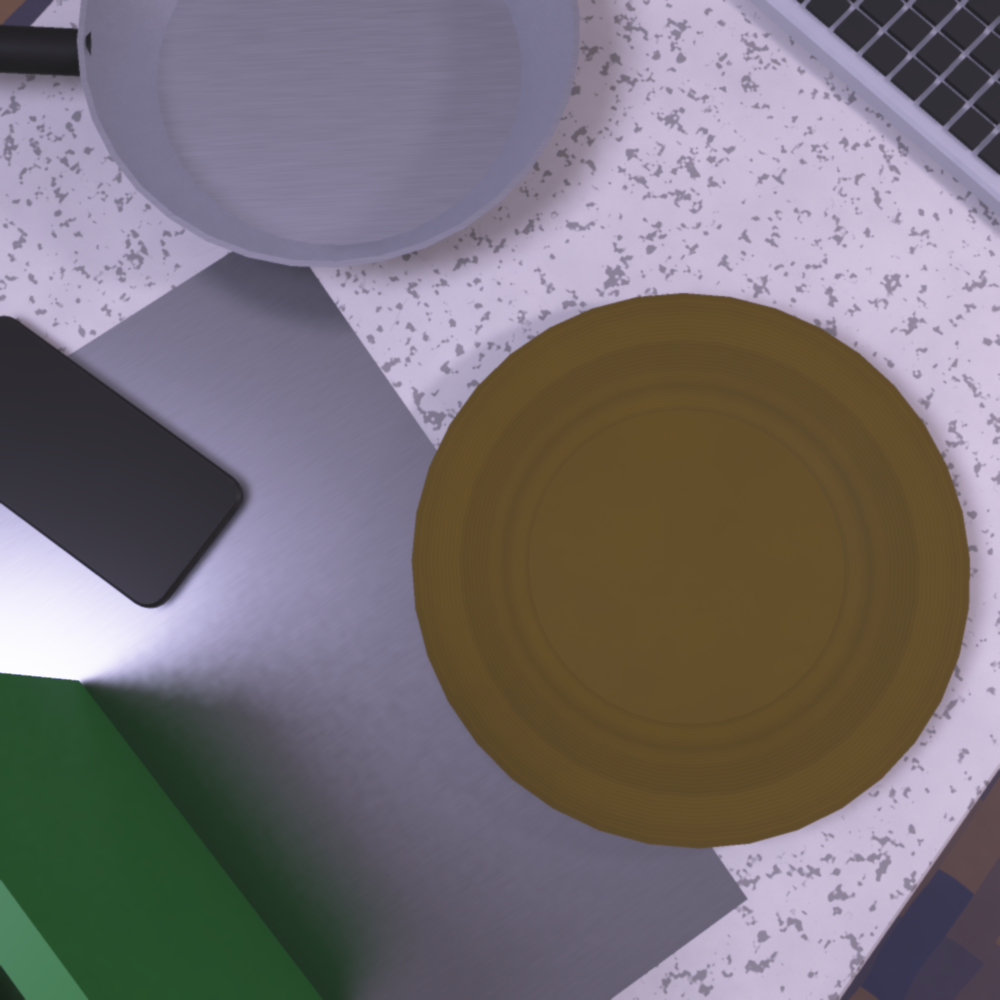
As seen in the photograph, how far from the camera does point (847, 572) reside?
59.7 cm

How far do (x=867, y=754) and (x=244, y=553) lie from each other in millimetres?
304

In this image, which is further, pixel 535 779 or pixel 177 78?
pixel 177 78

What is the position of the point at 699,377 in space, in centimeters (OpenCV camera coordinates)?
(9.6, -5.9, 60.9)

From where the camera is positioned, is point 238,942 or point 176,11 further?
point 176,11

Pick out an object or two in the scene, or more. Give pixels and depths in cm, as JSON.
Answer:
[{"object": "plate", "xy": [691, 570], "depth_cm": 59.7}]

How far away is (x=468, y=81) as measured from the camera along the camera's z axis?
64.0cm

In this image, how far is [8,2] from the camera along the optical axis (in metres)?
1.597

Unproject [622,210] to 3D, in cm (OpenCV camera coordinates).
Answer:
(6.2, -14.6, 63.3)

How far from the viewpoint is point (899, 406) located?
59.7 cm

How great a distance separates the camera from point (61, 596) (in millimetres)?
599

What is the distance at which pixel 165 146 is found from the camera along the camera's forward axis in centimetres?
62.9

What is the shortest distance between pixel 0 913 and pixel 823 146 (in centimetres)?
51.0

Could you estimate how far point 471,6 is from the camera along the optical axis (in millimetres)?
648

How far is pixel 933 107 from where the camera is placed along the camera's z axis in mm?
625

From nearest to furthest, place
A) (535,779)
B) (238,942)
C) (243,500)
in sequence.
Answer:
(238,942) < (535,779) < (243,500)

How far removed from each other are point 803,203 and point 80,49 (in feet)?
1.181

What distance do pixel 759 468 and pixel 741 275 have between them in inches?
3.90
